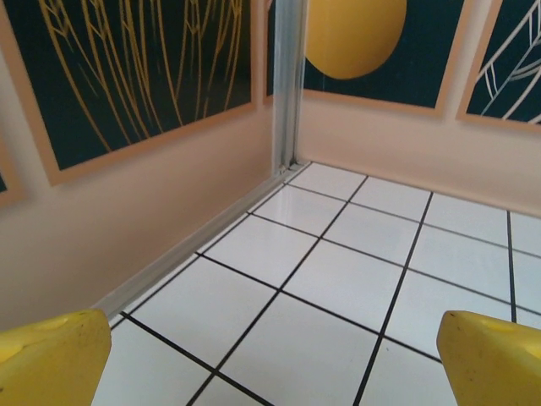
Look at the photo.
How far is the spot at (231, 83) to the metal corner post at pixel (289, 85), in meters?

~0.140 m

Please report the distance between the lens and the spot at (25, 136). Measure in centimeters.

~26.4 cm

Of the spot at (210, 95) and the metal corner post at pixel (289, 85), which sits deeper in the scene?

The metal corner post at pixel (289, 85)

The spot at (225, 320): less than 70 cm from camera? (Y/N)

Y

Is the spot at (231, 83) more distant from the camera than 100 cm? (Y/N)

N

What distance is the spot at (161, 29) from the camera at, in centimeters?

~34.6 cm

